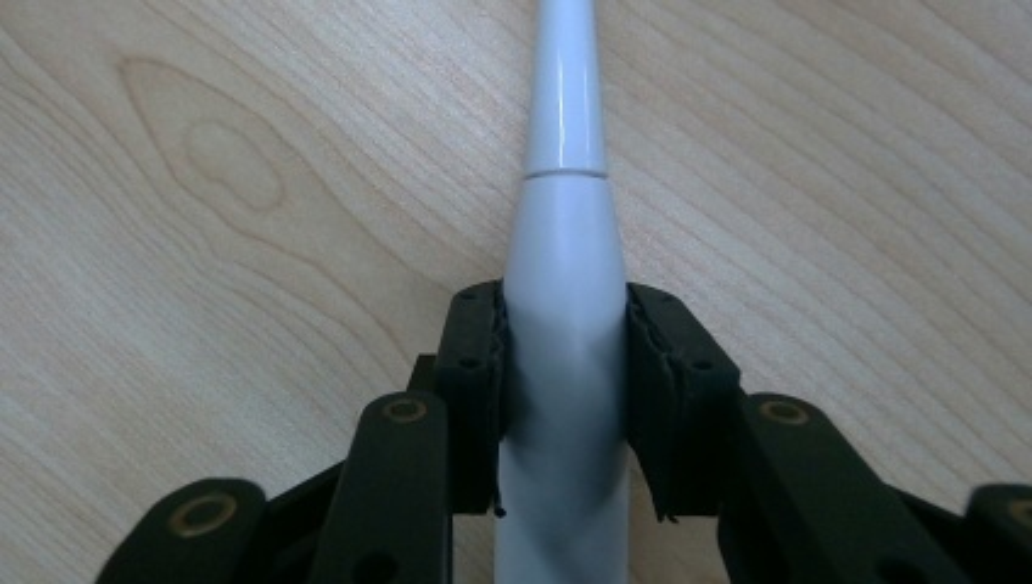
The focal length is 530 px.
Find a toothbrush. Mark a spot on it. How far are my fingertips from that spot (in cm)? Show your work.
Where the fingertips would meet: pixel (557, 322), depth ~ 11.2 cm
Toothbrush: pixel (561, 541), depth ~ 8.0 cm
Forward = object depth - fingertip depth = 8.0 - 11.2 = -3.2 cm
Right of the fingertips ~ -0.2 cm
Down from the fingertips ~ 3.1 cm
Distance = sqrt(forward**2 + right**2 + down**2) = sqrt((-3.2)**2 + (-0.2)**2 + 3.1**2) = 4.5 cm
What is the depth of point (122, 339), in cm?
11.3
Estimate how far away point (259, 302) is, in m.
0.112
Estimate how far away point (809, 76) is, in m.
0.110
